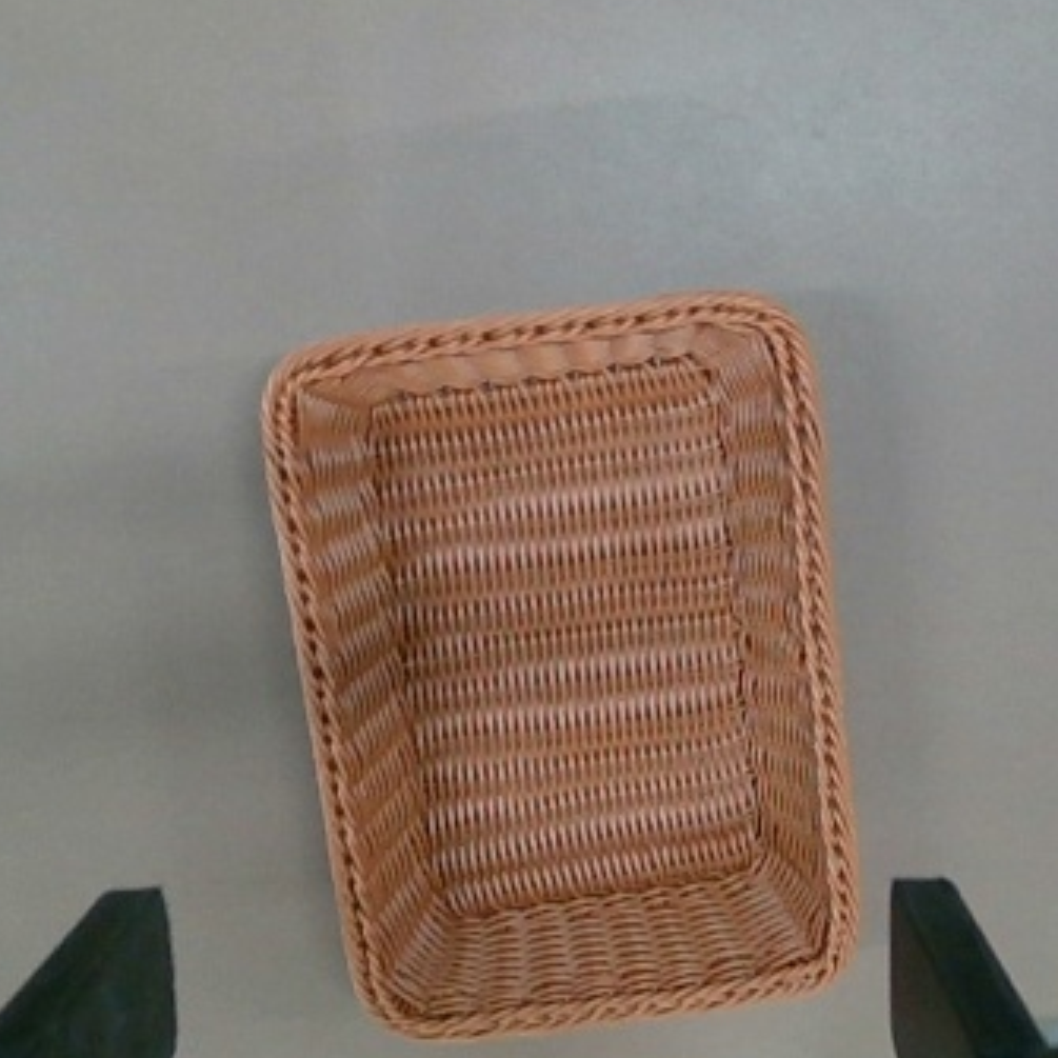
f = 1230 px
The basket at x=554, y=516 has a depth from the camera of 0.601 metres.
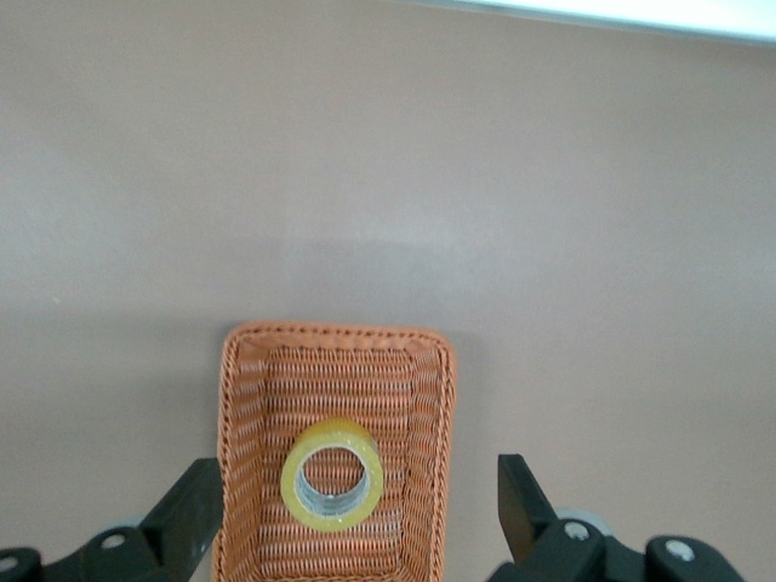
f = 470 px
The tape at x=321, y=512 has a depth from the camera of 0.518 metres.
